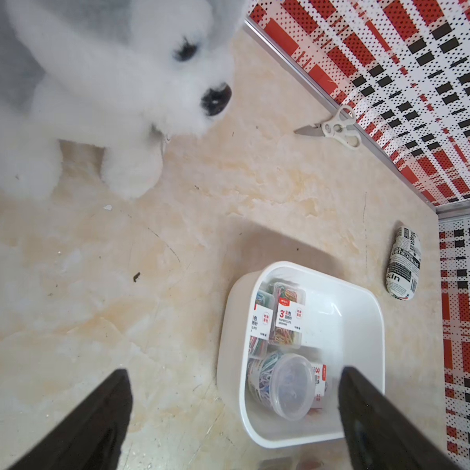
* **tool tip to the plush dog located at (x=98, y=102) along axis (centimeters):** 7.7
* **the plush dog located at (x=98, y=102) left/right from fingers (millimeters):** left: 65
